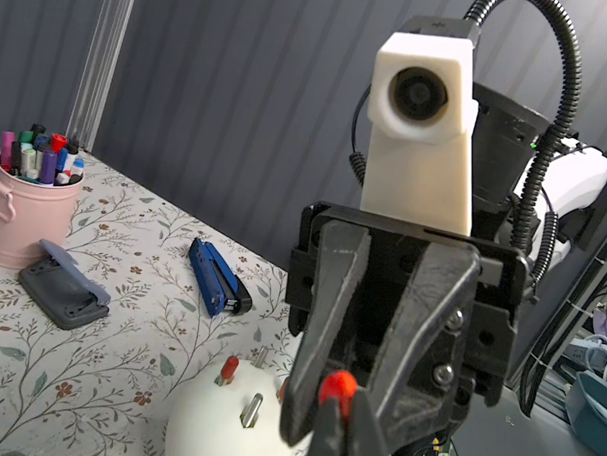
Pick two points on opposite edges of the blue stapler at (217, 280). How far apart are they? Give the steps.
Actual size ~ 14.0 cm
Endpoints: (196, 238), (234, 313)
Apparent size = sqrt((234 - 196)**2 + (313 - 238)**2) = 84 px
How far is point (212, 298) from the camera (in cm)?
62.0
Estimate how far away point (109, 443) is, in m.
0.401
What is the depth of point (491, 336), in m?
0.165
